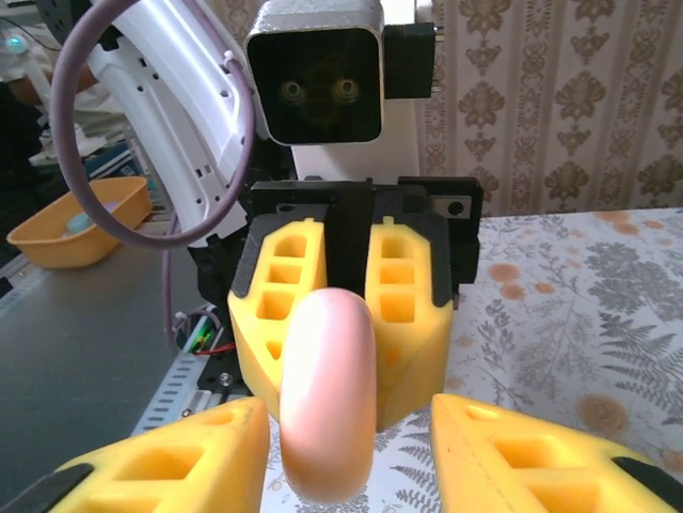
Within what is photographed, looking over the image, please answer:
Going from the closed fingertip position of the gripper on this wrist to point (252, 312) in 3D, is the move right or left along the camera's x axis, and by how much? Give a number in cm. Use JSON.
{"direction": "left", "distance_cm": 2.8}

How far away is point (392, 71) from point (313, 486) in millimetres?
123

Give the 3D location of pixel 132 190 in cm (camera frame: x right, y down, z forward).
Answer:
(-43.7, -13.5, 85.4)

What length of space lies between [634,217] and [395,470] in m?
0.520

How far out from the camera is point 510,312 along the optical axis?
0.487m

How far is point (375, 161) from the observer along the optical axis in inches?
6.80

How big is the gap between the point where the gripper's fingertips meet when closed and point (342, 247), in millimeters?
87

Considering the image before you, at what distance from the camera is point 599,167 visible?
66.9 centimetres

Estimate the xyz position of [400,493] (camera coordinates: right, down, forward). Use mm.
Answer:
(46, 194, 339)

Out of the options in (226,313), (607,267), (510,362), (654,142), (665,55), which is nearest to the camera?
(510,362)

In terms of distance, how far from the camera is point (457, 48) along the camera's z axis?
603mm

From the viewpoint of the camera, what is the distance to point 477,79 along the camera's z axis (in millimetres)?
622

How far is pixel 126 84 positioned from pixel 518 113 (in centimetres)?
54.7

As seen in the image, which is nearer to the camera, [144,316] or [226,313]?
[226,313]

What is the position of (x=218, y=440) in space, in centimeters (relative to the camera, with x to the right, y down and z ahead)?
(-2.1, 3.1, 7.0)

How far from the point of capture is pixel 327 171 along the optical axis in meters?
0.178

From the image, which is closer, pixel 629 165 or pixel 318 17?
pixel 318 17

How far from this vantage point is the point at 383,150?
169 millimetres

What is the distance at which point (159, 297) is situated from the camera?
0.614 meters

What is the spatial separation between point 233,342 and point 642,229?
577 millimetres

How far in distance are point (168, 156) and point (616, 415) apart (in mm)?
461

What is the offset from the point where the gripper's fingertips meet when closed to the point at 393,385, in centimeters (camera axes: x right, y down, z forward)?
(1.1, -0.3, 1.1)

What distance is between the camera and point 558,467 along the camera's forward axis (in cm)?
6.5

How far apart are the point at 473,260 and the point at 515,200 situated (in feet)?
2.007

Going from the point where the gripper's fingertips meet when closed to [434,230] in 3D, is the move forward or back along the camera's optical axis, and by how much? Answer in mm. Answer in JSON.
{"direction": "forward", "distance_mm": 46}

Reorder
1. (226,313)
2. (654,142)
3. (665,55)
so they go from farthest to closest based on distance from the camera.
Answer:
(654,142)
(665,55)
(226,313)

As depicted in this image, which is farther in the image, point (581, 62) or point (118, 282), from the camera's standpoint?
point (118, 282)
